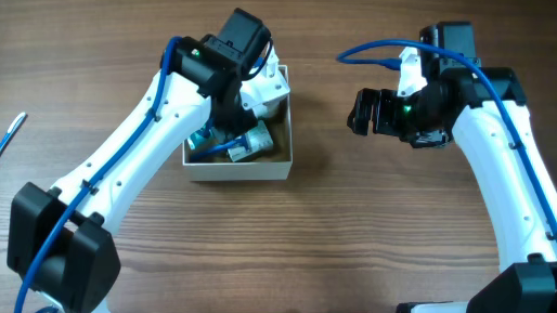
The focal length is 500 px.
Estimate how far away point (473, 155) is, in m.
0.516
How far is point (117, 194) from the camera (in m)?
0.442
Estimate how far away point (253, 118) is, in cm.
69.4
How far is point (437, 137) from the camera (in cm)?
71.5
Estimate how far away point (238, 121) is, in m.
0.696
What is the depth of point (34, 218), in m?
0.422
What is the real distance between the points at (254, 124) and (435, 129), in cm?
23.9
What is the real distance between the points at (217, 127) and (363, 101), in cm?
21.6
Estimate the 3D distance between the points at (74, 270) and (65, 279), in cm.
2.1
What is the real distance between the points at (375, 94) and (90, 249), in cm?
47.8
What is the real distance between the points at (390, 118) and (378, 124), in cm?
2.1
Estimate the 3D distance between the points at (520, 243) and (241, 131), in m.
0.374
